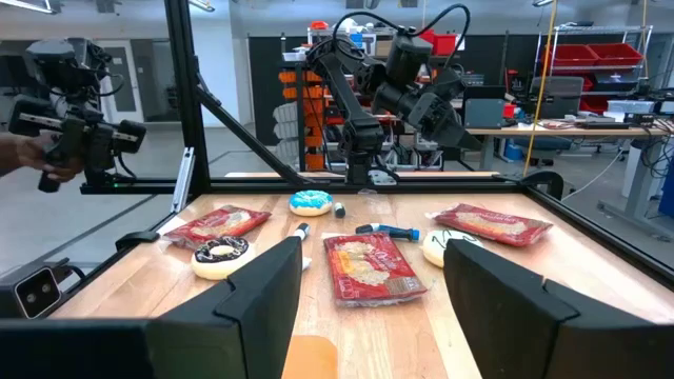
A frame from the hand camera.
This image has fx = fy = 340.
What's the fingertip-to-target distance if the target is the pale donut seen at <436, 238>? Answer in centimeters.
about 39.4 cm
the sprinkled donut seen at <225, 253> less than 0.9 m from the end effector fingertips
yep
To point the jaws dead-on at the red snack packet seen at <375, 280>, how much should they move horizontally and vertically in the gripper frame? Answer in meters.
0.033 m to the right and 0.188 m down
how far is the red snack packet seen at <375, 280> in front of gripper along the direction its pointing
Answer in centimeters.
about 24.8 cm
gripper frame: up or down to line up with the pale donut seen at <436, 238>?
down
